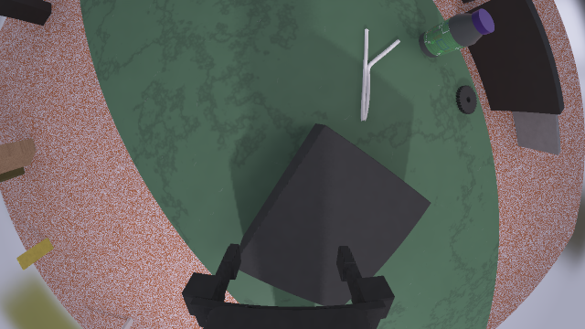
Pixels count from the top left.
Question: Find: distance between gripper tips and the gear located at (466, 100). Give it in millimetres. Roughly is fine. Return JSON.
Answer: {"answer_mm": 362}

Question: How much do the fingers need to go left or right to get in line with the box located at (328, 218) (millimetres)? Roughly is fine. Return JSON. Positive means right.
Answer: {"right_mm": 42}

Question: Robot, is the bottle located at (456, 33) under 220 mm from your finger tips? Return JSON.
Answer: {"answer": false}

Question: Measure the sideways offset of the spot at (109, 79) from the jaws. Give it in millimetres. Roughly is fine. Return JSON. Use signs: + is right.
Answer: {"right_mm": -310}

